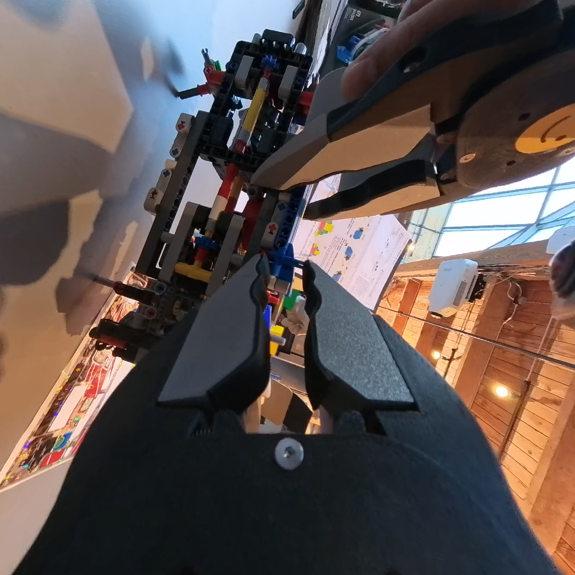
Judge whether the blue pin located at (284, 252) lies more than 20 cm away from the camera.
Answer: No
What's the range from the camera to pixel (325, 233)? In cm, please.
Answer: 62.4 cm
Depth reading at pixel (440, 345)? In cm, please.
Answer: 416.3 cm
Taking pixel (54, 201) as the closer one, how much farther is pixel (518, 355)? In cm, please.
Answer: 267.2 cm
please estimate depth for pixel (241, 282)
In cm, please.
Answer: 11.0 cm
Is pixel (253, 290) more distant from the camera than 20 cm?
Answer: No
Is pixel (55, 10) less than 8 cm out from the lens?
Answer: No
